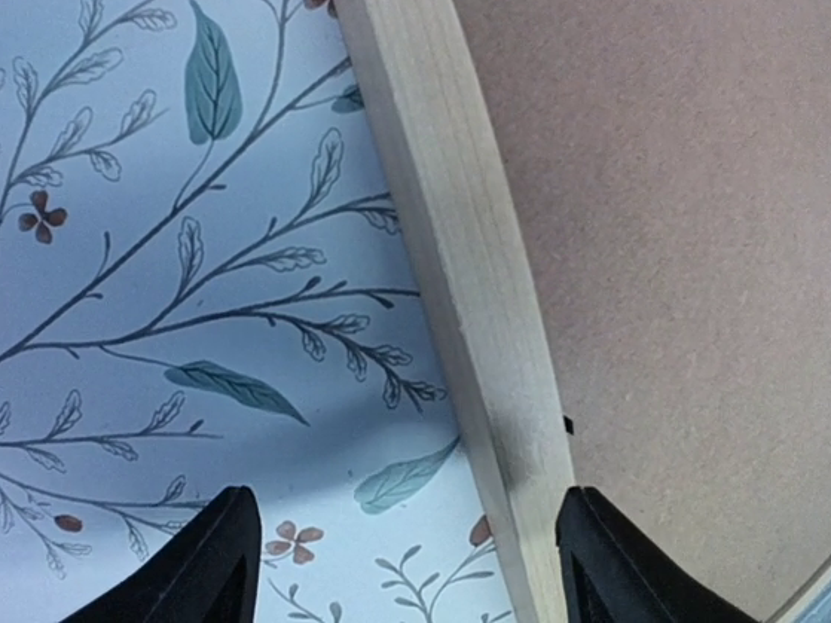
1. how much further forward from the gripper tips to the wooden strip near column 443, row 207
4 cm
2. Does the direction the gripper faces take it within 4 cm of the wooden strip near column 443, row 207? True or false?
false
